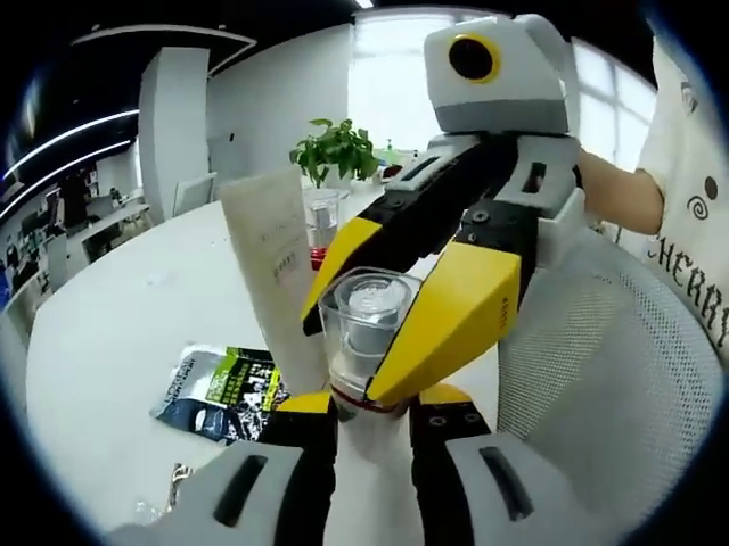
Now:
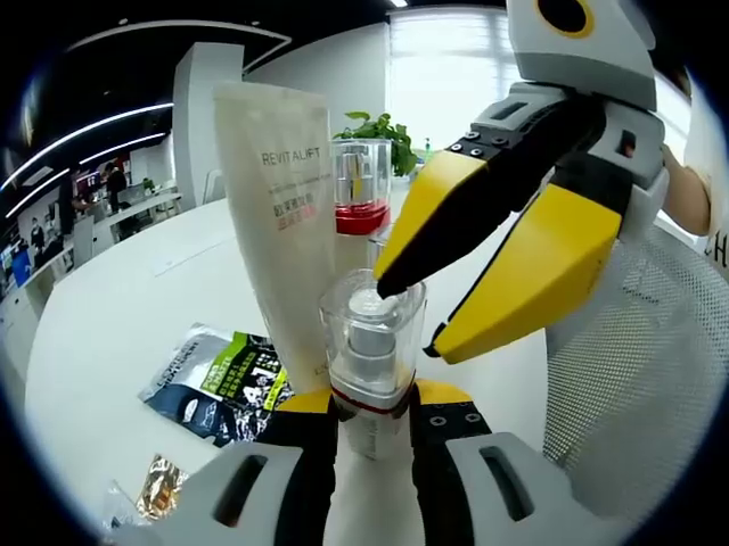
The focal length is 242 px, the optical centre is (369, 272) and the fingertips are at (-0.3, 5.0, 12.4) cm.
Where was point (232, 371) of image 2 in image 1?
[231, 381]
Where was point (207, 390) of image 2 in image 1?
[212, 400]
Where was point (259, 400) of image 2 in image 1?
[258, 404]
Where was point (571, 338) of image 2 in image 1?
[519, 338]
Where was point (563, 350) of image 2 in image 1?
[512, 349]
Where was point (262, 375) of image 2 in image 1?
[257, 383]
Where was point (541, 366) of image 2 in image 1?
[492, 363]
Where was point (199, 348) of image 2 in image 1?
[197, 364]
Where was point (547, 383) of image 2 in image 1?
[498, 378]
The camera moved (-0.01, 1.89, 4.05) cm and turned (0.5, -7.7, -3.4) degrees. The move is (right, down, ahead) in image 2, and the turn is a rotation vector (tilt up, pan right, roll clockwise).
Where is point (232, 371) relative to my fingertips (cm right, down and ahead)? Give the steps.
In image 1: (231, 381)
Lens distortion: too large to triangulate
Depth ≈ 16.8 cm
Right of the camera ≈ -11.6 cm
Down from the camera ≈ 8.4 cm
Offset = (right, down, depth) - fingertips = (-11.6, 8.4, 16.8) - (-0.3, 5.0, 12.4) = (-11.3, 3.4, 4.4) cm
Is that point where the fingertips would close? no
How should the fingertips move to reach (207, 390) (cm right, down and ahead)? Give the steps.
In image 1: (212, 400)
Lens distortion: too large to triangulate
Depth ≈ 14.6 cm
Right of the camera ≈ -13.2 cm
Down from the camera ≈ 9.6 cm
Offset = (right, down, depth) - fingertips = (-13.2, 9.6, 14.6) - (-0.3, 5.0, 12.4) = (-12.9, 4.6, 2.2) cm
Is that point where the fingertips would close? no
